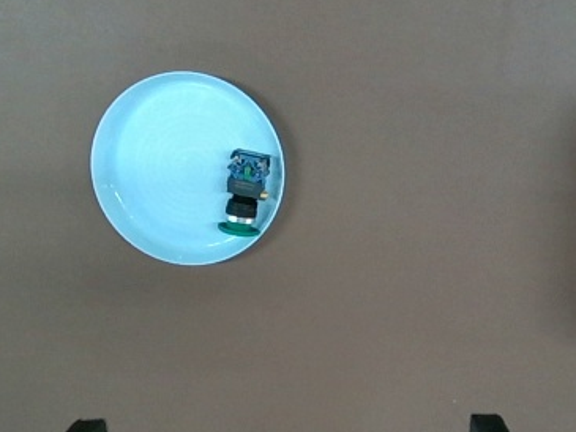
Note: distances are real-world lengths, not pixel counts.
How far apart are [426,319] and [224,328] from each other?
0.669ft

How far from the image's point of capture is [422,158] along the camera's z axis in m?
0.568

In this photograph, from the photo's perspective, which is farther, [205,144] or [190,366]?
[190,366]

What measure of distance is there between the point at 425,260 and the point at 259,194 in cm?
17.3

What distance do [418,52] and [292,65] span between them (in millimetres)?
117

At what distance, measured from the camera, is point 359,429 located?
63.9cm

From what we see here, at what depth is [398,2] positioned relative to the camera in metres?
0.539

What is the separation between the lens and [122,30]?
57.7 centimetres

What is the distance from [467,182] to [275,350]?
0.257 metres

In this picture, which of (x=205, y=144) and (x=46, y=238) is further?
(x=46, y=238)

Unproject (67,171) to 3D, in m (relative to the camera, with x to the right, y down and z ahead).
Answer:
(-0.216, -0.045, 0.615)

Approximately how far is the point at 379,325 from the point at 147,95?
31.7 centimetres

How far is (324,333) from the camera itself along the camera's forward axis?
62.0 centimetres

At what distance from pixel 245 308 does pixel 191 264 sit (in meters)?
0.073

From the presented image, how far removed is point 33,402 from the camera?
2.228ft

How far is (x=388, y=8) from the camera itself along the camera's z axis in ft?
1.777

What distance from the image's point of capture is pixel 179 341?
641 millimetres

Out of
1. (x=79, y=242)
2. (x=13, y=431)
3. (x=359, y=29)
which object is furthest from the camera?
(x=13, y=431)

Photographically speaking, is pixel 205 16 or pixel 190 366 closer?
pixel 205 16

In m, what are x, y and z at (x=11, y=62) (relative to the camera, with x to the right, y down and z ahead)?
(-0.263, -0.148, 0.597)

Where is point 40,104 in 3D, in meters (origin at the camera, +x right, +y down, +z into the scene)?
(-0.238, -0.108, 0.603)

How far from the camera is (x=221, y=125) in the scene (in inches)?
22.93

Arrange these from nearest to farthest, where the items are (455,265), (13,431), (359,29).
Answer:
(359,29)
(455,265)
(13,431)
